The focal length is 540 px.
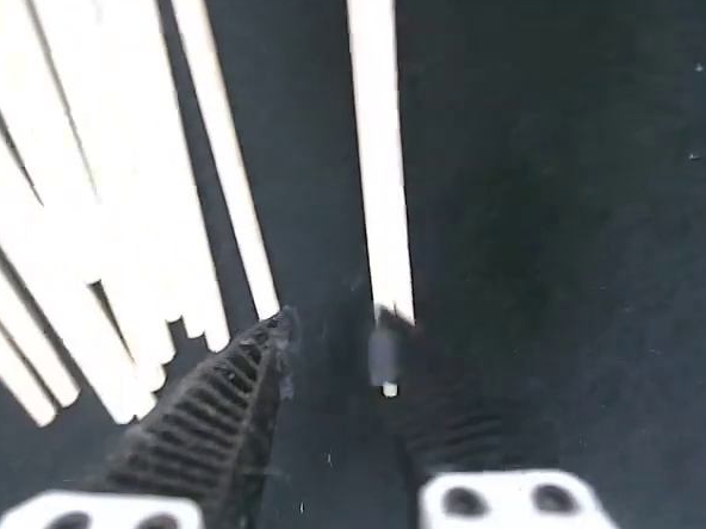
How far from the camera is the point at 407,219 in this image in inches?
6.46

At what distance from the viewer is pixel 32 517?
0.072 metres

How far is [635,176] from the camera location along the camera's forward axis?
18.1 cm

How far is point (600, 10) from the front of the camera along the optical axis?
6.39 inches

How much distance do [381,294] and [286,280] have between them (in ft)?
0.096

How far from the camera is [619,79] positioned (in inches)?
6.69

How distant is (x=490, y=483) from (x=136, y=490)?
52 mm

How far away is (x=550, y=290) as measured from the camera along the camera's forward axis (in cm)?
18.4

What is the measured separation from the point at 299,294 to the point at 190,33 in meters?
0.076

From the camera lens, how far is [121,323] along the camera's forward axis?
0.146 m

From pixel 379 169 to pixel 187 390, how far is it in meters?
0.083

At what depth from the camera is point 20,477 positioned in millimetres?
153

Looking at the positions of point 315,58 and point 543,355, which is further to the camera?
point 543,355

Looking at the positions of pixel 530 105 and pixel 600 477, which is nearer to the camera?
pixel 530 105

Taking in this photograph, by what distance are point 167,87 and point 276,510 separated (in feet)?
0.441

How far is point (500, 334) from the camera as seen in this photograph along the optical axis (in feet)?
0.601

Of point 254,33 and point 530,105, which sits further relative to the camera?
point 530,105

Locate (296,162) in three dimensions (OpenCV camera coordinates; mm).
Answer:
(-16, -29, 150)

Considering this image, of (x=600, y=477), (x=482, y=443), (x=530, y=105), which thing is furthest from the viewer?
(x=600, y=477)

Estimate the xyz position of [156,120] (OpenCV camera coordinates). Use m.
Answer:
(-0.050, -0.037, 0.137)

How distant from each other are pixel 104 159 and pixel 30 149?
0.017 m

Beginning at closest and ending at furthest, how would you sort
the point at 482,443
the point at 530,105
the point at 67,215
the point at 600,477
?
the point at 482,443, the point at 67,215, the point at 530,105, the point at 600,477

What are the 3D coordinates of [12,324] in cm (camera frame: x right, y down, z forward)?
(-8.9, 1.6, 14.0)
